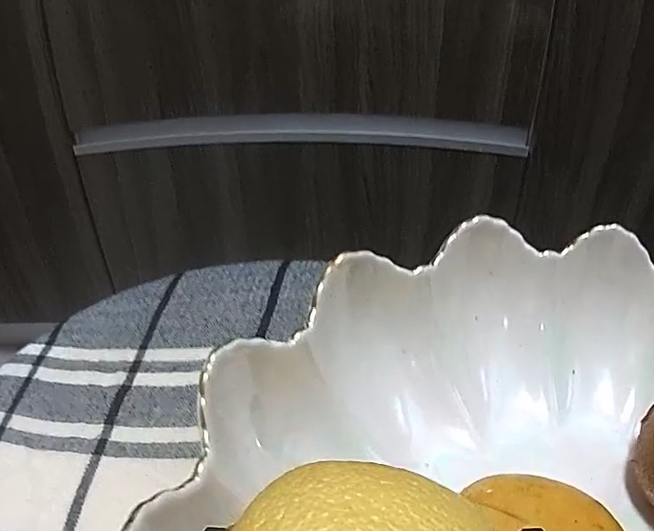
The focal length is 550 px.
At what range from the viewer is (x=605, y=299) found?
0.224 m

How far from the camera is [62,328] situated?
293 millimetres

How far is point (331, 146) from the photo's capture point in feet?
2.196

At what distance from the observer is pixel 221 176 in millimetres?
707

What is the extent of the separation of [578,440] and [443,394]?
0.065 m

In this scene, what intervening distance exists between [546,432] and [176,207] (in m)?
0.630

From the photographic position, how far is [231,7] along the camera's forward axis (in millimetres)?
582

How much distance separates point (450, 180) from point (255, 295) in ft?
1.444

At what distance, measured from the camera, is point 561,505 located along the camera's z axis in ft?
0.494

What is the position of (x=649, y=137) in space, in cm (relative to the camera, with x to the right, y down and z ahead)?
(39.7, -18.4, 60.3)

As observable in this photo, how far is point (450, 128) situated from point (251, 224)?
290 millimetres

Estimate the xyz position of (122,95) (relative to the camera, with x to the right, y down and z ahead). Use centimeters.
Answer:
(-25.9, -22.8, 65.4)

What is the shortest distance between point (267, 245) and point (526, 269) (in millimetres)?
567

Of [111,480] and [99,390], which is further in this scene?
[99,390]

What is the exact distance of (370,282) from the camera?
0.686ft

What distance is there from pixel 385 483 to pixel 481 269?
155 mm

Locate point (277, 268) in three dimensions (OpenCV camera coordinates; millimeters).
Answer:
(-29, 1, 326)

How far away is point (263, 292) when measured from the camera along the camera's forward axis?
307 mm

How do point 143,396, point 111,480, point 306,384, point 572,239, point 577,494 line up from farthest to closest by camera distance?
1. point 572,239
2. point 143,396
3. point 111,480
4. point 306,384
5. point 577,494

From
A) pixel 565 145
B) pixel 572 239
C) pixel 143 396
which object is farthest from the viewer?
pixel 572 239

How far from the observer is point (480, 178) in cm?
67.4

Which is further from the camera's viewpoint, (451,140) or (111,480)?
(451,140)

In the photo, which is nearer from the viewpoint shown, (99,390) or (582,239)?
(582,239)
